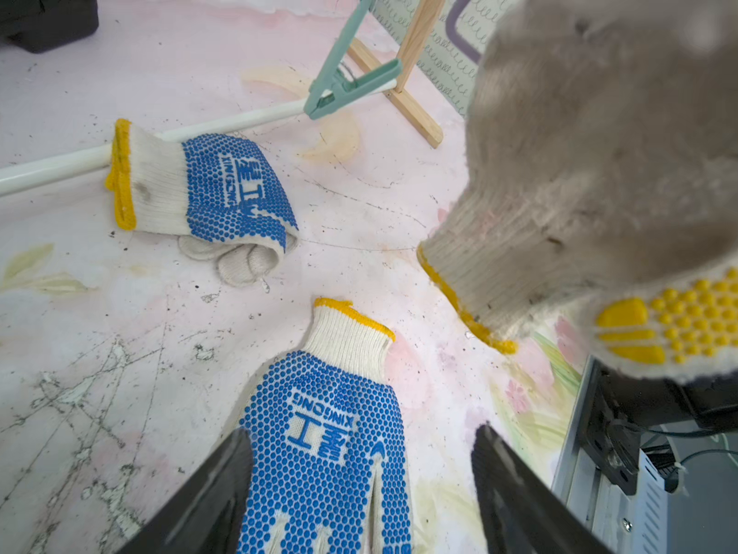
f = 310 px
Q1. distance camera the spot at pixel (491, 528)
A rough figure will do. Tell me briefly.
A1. The camera is separated from the spot at pixel (491, 528) by 3 in.

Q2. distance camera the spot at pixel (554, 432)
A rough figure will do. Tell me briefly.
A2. The camera is separated from the spot at pixel (554, 432) by 13 in.

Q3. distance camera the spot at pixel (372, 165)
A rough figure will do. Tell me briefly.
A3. The camera is separated from the spot at pixel (372, 165) by 15 in.

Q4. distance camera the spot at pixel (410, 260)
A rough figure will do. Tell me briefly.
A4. The camera is separated from the spot at pixel (410, 260) by 13 in.

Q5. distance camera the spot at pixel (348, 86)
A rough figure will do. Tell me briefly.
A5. The camera is separated from the spot at pixel (348, 86) by 7 in.

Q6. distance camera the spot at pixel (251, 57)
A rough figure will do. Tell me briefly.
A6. The camera is separated from the spot at pixel (251, 57) by 14 in.

